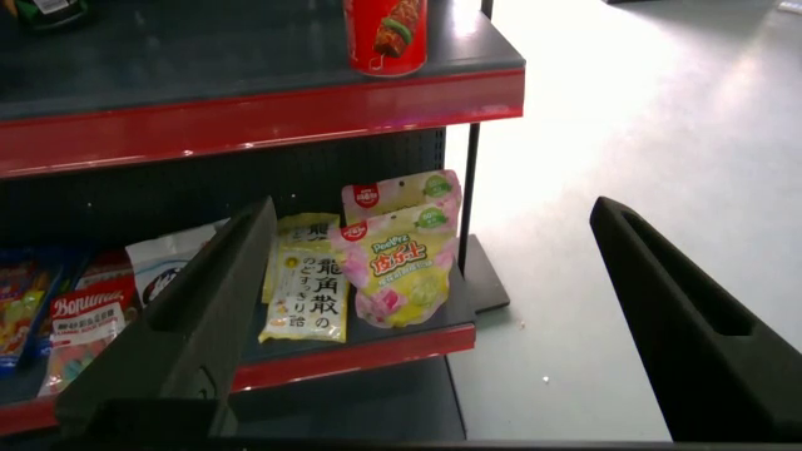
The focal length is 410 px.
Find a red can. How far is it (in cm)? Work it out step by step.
Location: (385, 23)
Opposite edges: (348, 38), (425, 38)
Span in the image = 425 - 348 = 77 px
True span ≈ 5.9 cm
Depth = focal length · true span / span in the image = 410 · 5.9 / 77 = 31.4 cm
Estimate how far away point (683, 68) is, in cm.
234.1
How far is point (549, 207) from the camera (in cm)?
161.7
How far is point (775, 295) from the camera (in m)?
1.37
